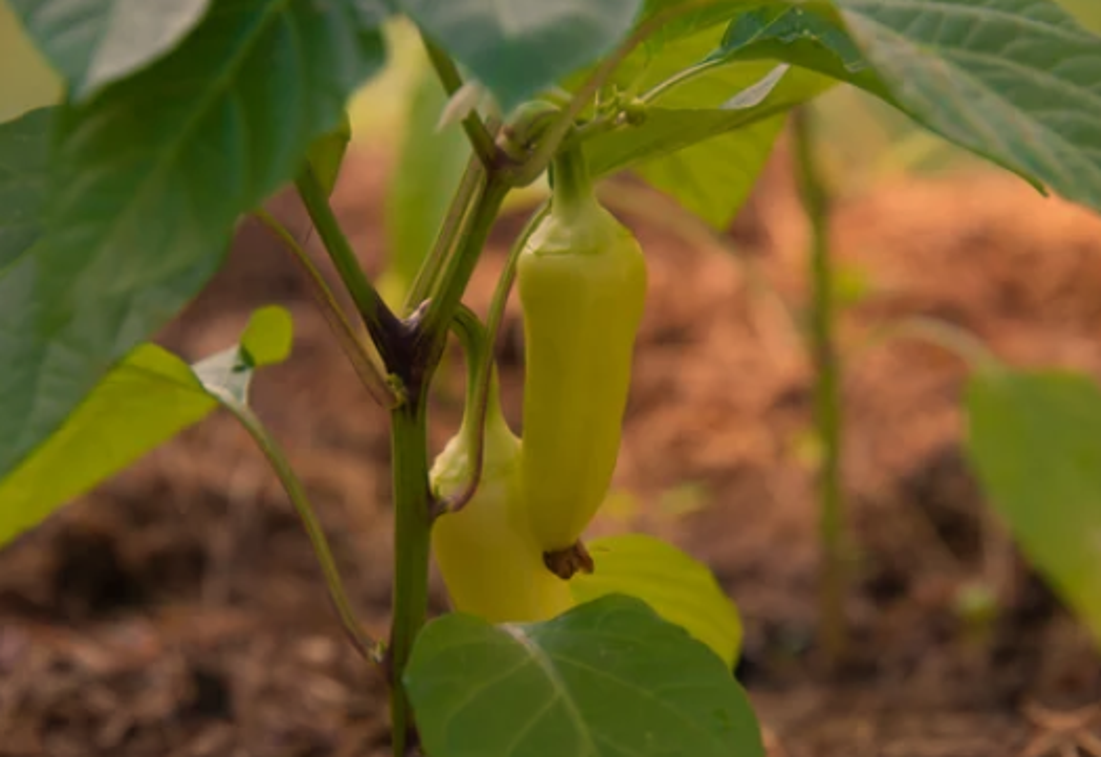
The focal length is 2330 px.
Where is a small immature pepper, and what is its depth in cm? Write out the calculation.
Pixel: (575, 353)
Edge pixels: (558, 550), (579, 152)
Apparent size = √((579 - 558)² + (550 - 152)²) = 399 px
Real size ≈ 8.8 cm
Distance = focal length · real size / apparent size = 2330 · 8.8 / 399 = 51.4 cm
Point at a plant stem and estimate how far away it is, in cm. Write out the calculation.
Pixel: (827, 397)
Edge pixels: (806, 107), (839, 661)
Apparent size = √((839 - 806)² + (661 - 107)²) = 555 px
Real size ≈ 20.6 cm
Distance = focal length · real size / apparent size = 2330 · 20.6 / 555 = 86.5 cm
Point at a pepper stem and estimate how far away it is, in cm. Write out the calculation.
Pixel: (571, 183)
Edge pixels: (569, 217), (571, 147)
Apparent size = √((571 - 569)² + (217 - 147)²) = 70 px
Real size ≈ 1.5 cm
Distance = focal length · real size / apparent size = 2330 · 1.5 / 70 = 49.9 cm
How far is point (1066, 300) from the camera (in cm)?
122.7
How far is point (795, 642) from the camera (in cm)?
92.8
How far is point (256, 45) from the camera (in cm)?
45.9
